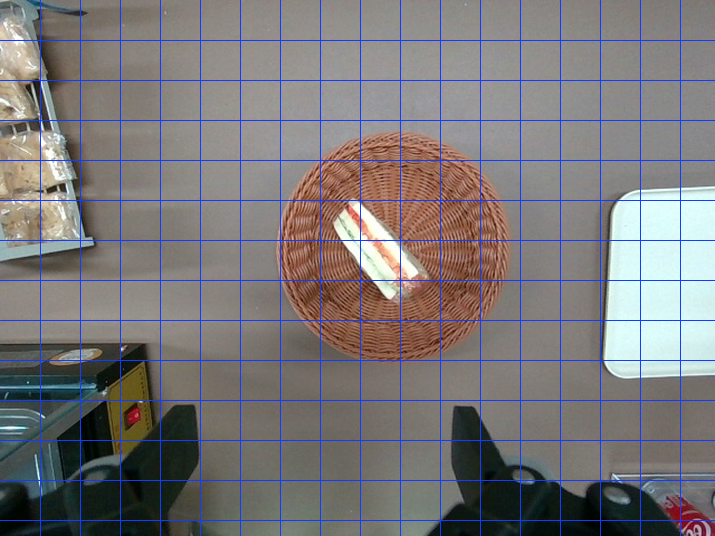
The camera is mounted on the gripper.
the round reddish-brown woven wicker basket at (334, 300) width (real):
29.1 cm
